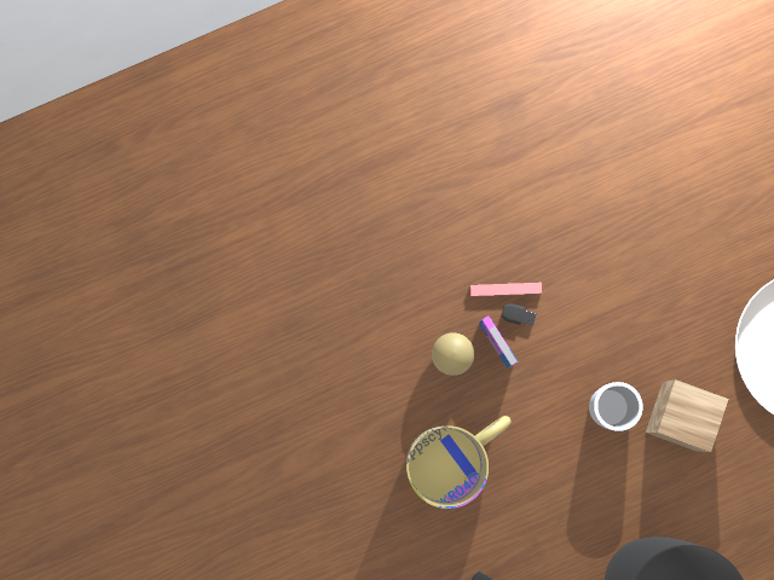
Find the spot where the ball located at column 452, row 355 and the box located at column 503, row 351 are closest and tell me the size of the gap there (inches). 0.7 inches
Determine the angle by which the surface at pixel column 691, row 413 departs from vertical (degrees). 90°
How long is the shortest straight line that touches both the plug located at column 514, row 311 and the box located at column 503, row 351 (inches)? 0.5 inches
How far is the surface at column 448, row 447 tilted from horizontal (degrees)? 0°
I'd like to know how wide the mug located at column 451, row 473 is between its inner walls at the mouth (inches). 2.7 inches
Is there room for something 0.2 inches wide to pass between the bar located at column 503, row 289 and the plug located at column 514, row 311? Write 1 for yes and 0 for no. 1
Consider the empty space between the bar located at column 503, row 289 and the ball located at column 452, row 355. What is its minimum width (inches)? 1.6 inches
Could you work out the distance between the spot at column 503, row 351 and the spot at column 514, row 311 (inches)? 2.0 inches
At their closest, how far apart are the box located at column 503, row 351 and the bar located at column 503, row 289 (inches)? 0.9 inches
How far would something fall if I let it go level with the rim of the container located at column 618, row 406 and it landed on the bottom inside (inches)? 1.6 inches
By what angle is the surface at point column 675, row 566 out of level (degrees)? 0°
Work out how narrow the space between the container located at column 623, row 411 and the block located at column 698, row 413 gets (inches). 0.7 inches
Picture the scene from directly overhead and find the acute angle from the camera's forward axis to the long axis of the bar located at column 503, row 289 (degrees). 88°
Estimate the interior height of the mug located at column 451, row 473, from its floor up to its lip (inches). 2.9 inches
